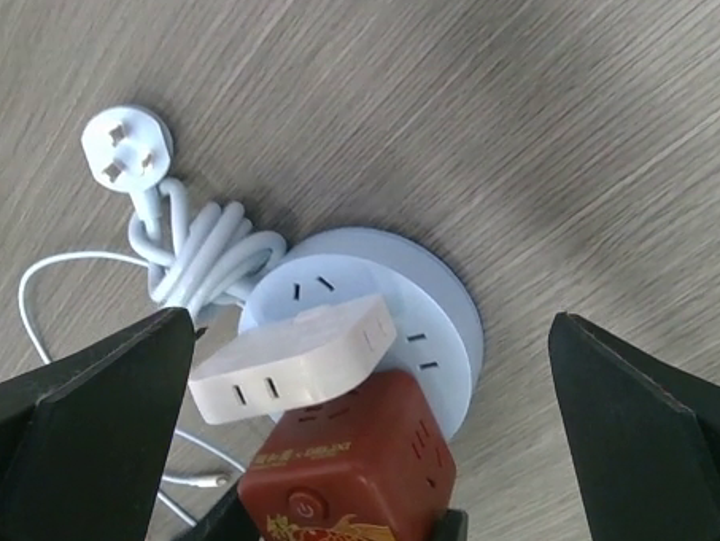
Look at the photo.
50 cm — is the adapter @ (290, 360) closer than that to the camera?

Yes

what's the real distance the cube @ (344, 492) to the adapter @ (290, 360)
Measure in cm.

5 cm

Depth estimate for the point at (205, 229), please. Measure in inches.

10 in

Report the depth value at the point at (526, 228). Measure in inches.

9 in

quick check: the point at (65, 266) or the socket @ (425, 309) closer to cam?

The socket @ (425, 309)

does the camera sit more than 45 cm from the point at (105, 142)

No

